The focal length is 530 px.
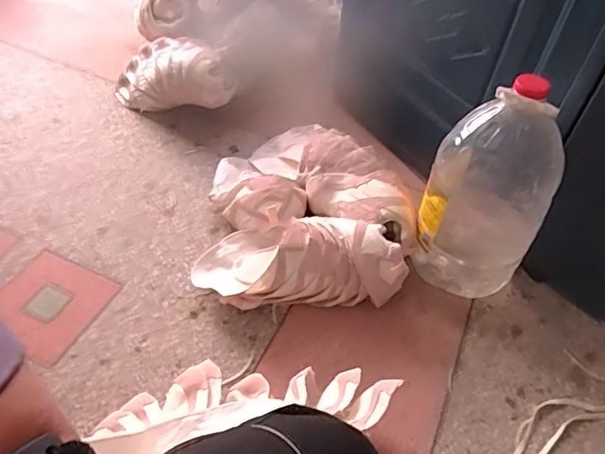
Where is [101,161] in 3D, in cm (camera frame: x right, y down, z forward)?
(-45.5, -14.9, 120.5)

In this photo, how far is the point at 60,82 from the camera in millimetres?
1390

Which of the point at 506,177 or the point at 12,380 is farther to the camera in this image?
the point at 506,177

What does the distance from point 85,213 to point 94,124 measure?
0.290 meters

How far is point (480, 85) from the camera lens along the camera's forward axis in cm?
101.7

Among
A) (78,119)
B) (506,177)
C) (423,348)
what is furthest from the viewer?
(78,119)

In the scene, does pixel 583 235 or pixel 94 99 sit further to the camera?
pixel 94 99

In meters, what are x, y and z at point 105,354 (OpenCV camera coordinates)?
(-0.330, 0.213, 0.890)

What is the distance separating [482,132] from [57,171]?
87.7 centimetres

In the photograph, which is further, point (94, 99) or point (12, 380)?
point (94, 99)

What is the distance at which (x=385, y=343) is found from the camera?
937mm

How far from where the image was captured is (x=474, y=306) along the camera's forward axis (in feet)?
3.342

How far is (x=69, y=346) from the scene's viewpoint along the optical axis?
0.891 metres

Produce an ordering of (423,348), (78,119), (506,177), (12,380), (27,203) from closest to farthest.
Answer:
(12,380), (506,177), (423,348), (27,203), (78,119)

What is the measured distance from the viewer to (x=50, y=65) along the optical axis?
1438 mm

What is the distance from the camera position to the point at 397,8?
113.7 cm

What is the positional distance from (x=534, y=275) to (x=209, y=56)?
86.4cm

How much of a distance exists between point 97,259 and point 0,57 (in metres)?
0.829

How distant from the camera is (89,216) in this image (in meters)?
1.091

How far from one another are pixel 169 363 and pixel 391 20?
0.847m

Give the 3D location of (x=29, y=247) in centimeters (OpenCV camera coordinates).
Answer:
(-53.0, 3.9, 103.3)

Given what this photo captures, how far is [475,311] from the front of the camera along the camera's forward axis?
1.011 m

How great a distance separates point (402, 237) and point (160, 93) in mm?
686
